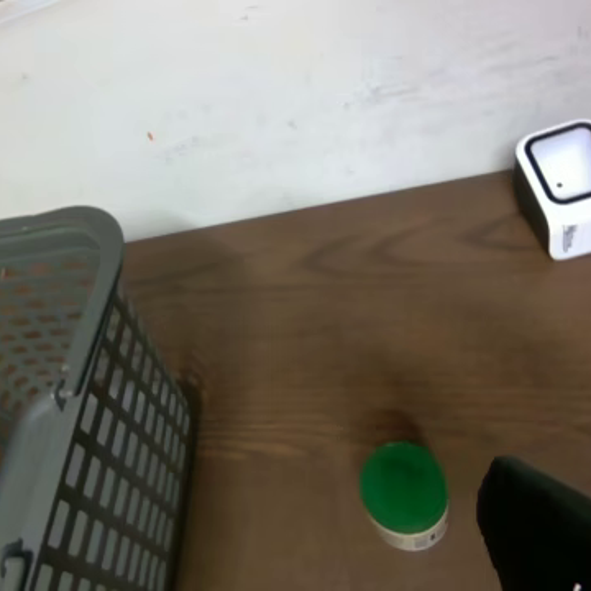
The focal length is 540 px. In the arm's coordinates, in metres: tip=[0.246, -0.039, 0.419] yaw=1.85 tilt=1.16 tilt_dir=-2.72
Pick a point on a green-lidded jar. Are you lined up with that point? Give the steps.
Green-lidded jar: at (403, 478)
Spot straight below the gripper: below the picture
Gap right in the picture: about 0.038 m
Gap up in the picture: about 0.117 m
Picture right, in the arm's axes = (cos(yaw), sin(yaw)) = (cos(1.85), sin(1.85)) = (-0.276, 0.961)
Picture up, in the arm's axes = (-sin(yaw), cos(yaw)) = (-0.961, -0.276)
Move = gap right * picture right + gap up * picture up = 0.038 * (-0.276, 0.961) + 0.117 * (-0.961, -0.276) = (-0.123, 0.004) m
Goal = tip + move = (0.246, -0.039) + (-0.123, 0.004) = (0.123, -0.035) m
Length of the move = sqrt((-0.123)^2 + 0.004^2) = 0.123 m
Lined up (within 0.02 m)? 0.123 >= 0.02, so no
